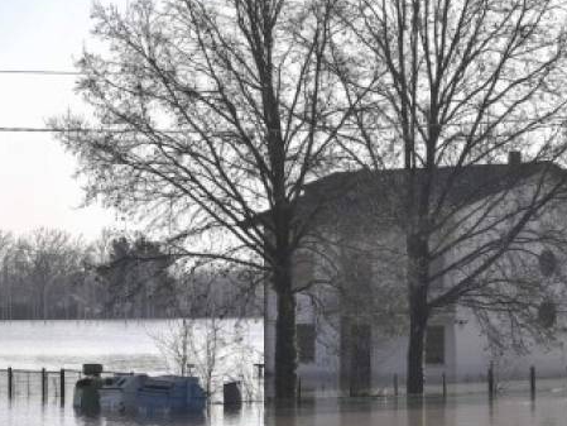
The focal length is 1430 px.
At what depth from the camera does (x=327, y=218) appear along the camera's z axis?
4487 centimetres

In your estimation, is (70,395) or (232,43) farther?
(70,395)

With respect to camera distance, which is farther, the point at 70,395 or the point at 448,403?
the point at 70,395

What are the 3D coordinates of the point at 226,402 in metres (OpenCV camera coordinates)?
(-1.80, 5.99, 45.22)

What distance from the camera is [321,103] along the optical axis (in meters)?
44.9

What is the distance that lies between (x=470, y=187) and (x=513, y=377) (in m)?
12.9

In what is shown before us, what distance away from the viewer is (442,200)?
4635 cm

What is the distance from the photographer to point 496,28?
45.9 m

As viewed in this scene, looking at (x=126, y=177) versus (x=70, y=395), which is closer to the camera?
(x=126, y=177)

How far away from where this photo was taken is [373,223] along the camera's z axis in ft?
143

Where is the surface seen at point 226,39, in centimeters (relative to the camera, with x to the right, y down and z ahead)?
(-178, -542, 4462)

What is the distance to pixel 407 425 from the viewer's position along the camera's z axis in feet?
126

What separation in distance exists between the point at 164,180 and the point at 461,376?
2097 cm

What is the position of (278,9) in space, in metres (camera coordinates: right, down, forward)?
(-0.16, -6.41, 44.91)

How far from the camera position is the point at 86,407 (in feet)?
147

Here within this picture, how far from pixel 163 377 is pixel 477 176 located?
47.6 feet

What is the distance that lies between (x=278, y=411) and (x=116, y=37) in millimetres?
12449

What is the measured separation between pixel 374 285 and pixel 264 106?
259 inches

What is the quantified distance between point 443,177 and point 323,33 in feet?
28.8

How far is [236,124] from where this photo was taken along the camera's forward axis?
44.4m

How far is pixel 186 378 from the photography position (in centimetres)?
4476
